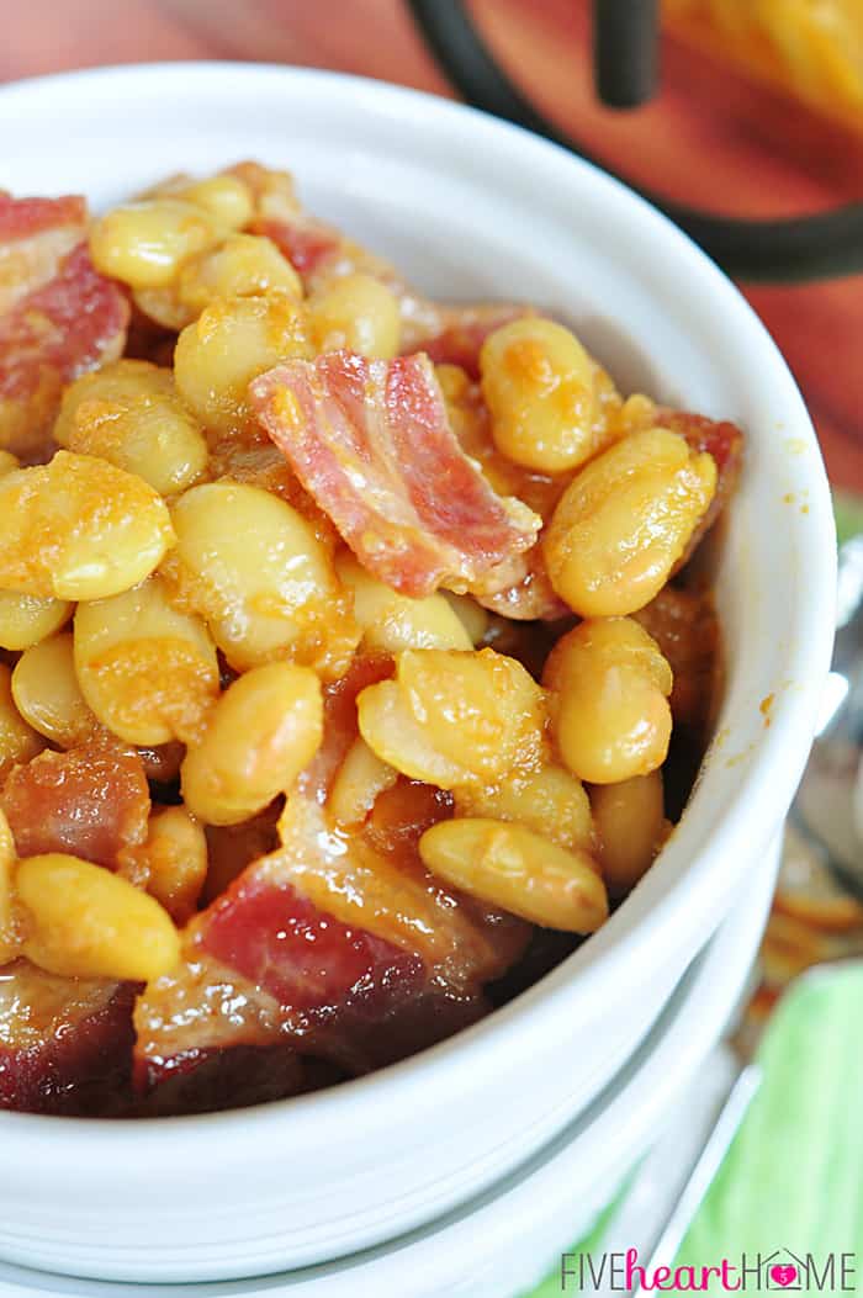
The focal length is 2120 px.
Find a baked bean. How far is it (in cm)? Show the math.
Pixel: (259, 579)
Edges: (183, 496), (344, 669)
Apparent span = √((344 − 183)² + (669 − 496)²) = 236 px
Physical span ≈ 1.8 cm
Distance = focal length × physical span ÷ apparent span = 2120 × 1.8 ÷ 236 = 16.2 cm
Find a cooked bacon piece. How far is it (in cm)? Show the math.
Pixel: (390, 469)
Edges: (286, 363), (491, 567)
Apparent span = √((491 − 286)² + (567 − 363)²) = 289 px
Physical span ≈ 2.3 cm
Distance = focal length × physical span ÷ apparent span = 2120 × 2.3 ÷ 289 = 16.9 cm
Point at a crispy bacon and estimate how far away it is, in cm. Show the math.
Pixel: (329, 949)
Edges: (139, 1023), (513, 917)
Apparent span = √((513 − 139)² + (1023 − 917)²) = 389 px
Physical span ≈ 2.9 cm
Distance = focal length × physical span ÷ apparent span = 2120 × 2.9 ÷ 389 = 15.8 cm
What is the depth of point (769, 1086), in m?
0.208
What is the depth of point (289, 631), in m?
0.162
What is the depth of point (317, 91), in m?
0.207
